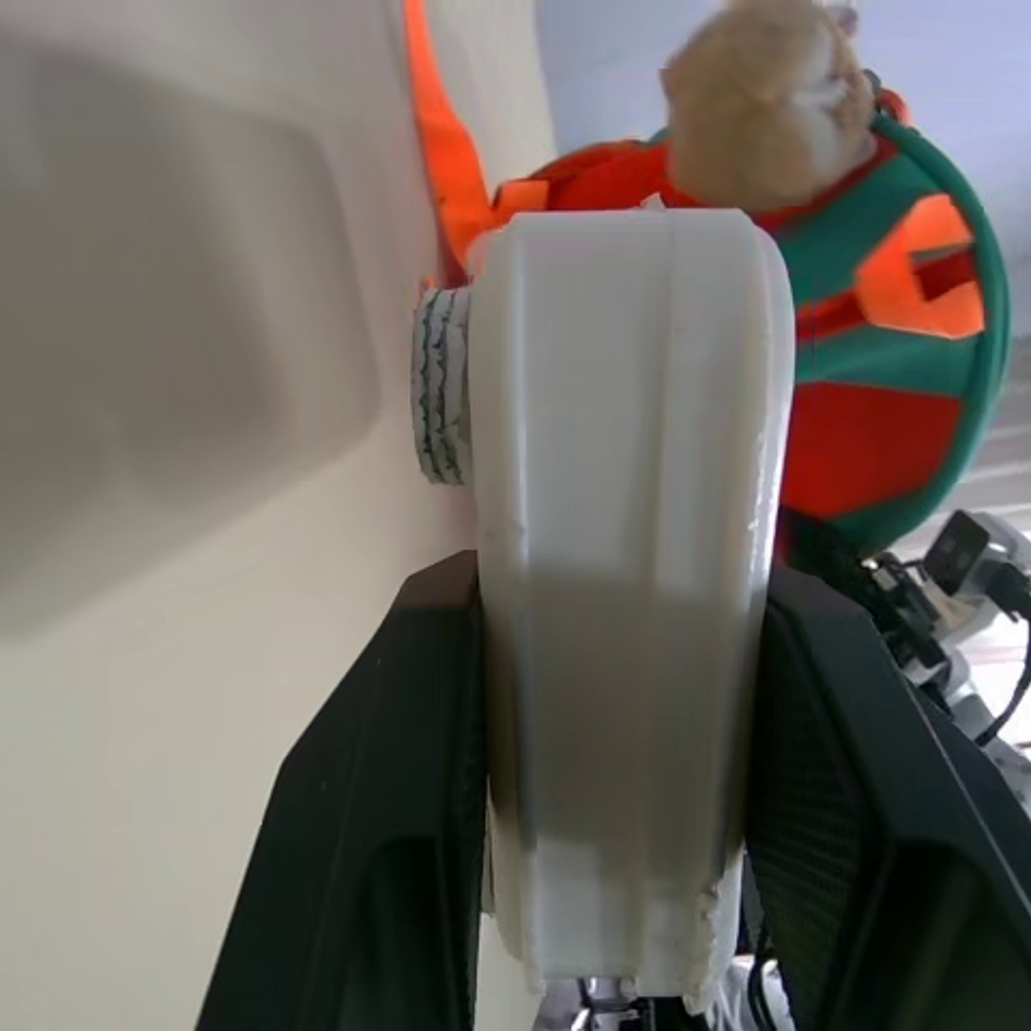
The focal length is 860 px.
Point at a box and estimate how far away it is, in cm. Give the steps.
Pixel: (626, 538)
Edge pixels: (483, 602), (760, 611)
Span in the image = sqrt((760 - 483)^2 + (611 - 602)^2) = 277 px
True span: about 2.4 cm
Depth = focal length * true span / span in the image = 860 * 2.4 / 277 = 7.5 cm
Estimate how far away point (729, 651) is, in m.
0.075
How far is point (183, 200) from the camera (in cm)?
15.8
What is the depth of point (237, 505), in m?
0.167
